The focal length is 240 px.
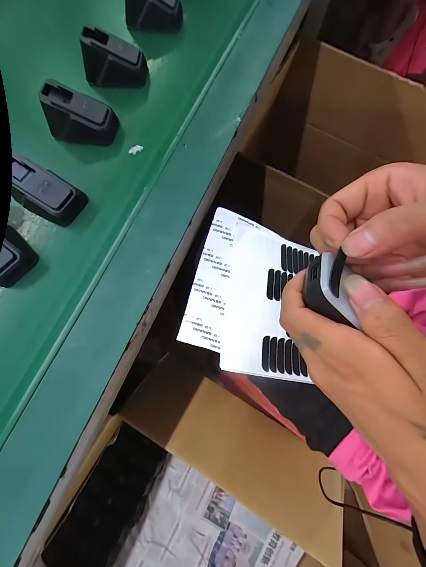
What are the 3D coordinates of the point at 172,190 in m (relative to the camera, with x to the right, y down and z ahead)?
(-0.043, -0.098, 0.252)

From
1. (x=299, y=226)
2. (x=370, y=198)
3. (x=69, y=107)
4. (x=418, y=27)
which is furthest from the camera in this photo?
(x=418, y=27)

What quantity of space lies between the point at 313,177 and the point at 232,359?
82.6 centimetres

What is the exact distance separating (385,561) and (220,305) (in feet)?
2.286

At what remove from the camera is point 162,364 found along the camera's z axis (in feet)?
1.868

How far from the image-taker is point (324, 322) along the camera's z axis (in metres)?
0.142

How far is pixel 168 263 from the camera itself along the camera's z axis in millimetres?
234

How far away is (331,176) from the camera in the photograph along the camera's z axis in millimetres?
815

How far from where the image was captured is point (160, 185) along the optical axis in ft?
0.832

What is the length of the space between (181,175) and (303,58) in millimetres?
533

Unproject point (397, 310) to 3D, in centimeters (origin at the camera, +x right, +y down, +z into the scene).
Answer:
(10.0, 1.5, 13.0)

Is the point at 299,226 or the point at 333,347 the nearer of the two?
the point at 333,347

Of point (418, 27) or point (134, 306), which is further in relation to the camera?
point (418, 27)

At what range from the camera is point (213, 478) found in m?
0.450

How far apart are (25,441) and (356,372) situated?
24.7 centimetres

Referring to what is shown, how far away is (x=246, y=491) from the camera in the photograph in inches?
17.34

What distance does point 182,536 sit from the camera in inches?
20.65

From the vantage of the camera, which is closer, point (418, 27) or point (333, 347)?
point (333, 347)

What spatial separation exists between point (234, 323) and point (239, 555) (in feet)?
1.978

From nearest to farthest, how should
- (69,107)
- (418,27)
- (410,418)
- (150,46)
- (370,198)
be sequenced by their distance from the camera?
(410,418), (370,198), (69,107), (150,46), (418,27)

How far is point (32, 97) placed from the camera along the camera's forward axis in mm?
1095

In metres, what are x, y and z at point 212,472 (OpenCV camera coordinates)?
(-0.001, 0.362, 0.454)

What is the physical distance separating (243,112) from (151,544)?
0.820m
